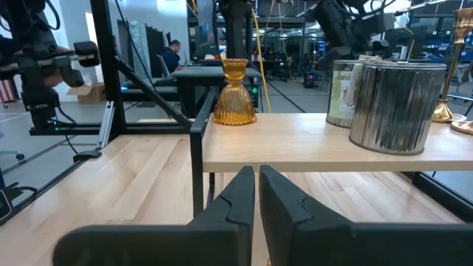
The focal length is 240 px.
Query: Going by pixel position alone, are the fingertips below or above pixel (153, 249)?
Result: above
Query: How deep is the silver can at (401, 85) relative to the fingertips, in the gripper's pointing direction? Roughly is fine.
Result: 14 cm
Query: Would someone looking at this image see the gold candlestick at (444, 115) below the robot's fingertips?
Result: no
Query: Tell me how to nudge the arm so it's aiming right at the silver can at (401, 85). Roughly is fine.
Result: 15 cm to the right, then 2 cm up
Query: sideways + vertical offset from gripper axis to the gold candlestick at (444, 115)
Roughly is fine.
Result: 32 cm to the right, then 5 cm down
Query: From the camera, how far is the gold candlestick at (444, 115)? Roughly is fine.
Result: 37 cm
